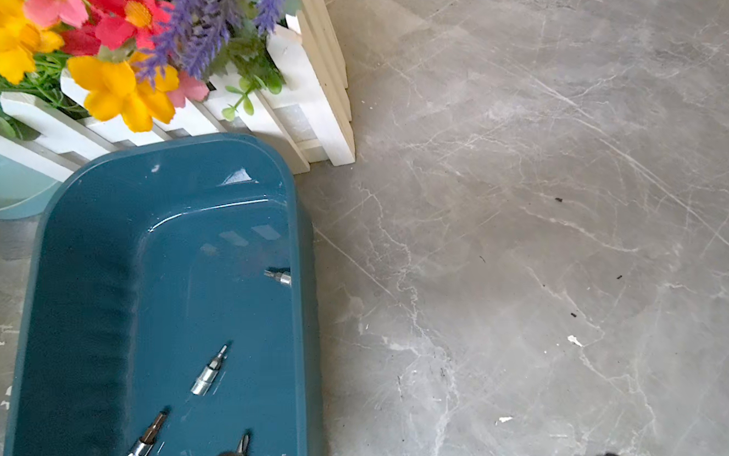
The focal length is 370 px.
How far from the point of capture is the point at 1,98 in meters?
0.22

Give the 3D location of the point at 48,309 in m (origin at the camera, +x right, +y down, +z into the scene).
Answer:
(-0.190, 0.048, 0.250)

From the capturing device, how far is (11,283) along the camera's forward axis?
1.097 feet

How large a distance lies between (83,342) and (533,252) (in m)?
0.31

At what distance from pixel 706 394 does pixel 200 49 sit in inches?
12.81

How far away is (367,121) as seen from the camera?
31.8 cm

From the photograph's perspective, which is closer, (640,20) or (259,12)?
(259,12)

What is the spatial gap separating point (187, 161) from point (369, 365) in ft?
0.59

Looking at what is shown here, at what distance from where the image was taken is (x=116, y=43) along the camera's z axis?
16.2 centimetres

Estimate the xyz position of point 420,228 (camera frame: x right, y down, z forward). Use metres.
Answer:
(0.044, 0.001, 0.279)

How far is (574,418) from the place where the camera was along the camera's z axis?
217 mm

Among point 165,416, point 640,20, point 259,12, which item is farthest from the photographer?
point 640,20

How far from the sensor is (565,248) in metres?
0.25

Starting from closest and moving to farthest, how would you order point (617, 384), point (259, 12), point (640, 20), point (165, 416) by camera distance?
point (259, 12) → point (617, 384) → point (165, 416) → point (640, 20)

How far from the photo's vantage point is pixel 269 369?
0.869 feet

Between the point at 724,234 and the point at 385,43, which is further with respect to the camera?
the point at 385,43

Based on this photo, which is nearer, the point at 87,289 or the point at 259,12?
the point at 259,12

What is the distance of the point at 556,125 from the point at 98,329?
361 mm

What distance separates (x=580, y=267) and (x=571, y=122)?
0.11 metres

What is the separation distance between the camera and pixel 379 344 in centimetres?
25.8

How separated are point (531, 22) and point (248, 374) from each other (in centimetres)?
34.7

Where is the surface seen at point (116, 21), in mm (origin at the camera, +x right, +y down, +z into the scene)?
(-92, -72, 161)

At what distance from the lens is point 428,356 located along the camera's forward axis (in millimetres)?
249
